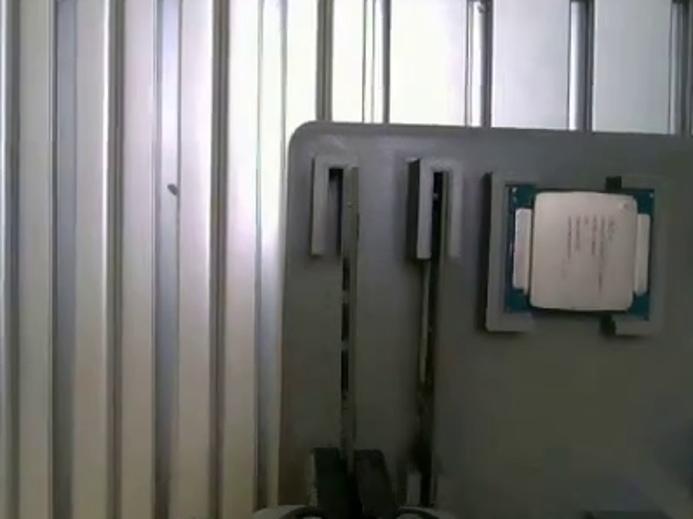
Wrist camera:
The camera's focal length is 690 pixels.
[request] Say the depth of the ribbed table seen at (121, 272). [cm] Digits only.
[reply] 26.2
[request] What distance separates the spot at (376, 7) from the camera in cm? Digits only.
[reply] 26.8
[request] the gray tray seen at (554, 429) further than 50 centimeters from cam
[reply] no
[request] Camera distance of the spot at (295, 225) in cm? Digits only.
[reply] 25.7
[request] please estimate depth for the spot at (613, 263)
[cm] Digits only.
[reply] 25.2
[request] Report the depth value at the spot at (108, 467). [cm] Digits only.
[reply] 26.1
